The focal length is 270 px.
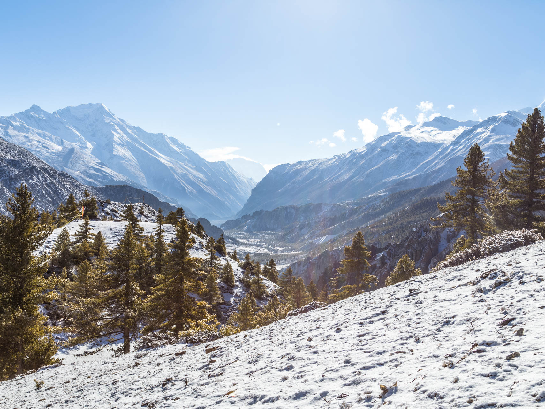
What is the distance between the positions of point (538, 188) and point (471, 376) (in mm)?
29809

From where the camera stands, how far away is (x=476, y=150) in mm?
28527

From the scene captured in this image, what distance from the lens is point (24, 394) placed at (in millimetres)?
10979

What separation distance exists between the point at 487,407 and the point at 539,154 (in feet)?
104

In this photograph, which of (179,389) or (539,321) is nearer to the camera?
(539,321)

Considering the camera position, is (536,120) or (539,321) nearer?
(539,321)

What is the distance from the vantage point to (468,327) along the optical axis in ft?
23.0

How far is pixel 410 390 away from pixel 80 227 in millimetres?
51500

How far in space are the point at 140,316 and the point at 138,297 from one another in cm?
162

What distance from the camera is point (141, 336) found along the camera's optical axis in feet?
60.6

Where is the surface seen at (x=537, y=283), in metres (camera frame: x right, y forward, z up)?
(7.86, 8.31, -2.36)

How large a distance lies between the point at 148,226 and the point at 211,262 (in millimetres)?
21532

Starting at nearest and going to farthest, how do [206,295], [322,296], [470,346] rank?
[470,346], [206,295], [322,296]

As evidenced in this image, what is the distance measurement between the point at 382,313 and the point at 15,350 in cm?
2060

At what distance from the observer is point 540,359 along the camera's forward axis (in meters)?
4.86

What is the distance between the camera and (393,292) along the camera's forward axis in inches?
522

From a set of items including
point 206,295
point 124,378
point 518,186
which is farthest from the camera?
point 206,295

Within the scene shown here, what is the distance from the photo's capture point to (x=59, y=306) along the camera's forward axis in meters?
26.9

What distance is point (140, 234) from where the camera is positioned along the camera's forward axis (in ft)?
170

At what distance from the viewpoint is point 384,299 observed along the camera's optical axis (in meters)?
12.3

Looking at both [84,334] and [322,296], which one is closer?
[84,334]

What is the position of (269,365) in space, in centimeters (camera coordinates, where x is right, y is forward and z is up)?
(-11, 814, -483)

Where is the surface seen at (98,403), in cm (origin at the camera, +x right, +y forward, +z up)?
(-537, 824, -614)
